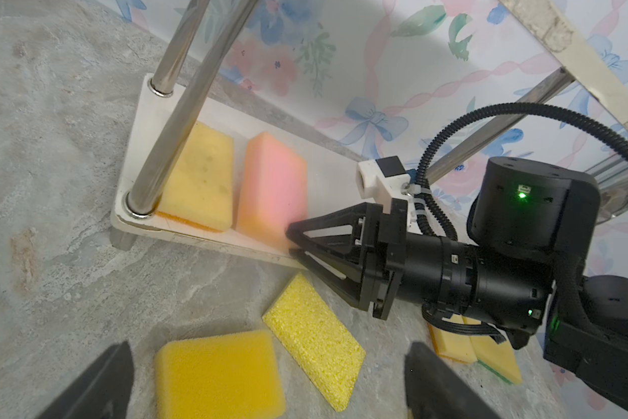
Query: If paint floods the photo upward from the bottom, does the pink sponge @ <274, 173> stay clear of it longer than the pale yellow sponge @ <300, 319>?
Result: yes
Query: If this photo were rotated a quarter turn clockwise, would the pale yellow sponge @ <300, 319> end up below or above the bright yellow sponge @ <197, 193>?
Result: below
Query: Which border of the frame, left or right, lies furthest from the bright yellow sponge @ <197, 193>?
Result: right
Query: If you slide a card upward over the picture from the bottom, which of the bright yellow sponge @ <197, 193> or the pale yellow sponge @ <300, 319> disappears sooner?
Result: the pale yellow sponge
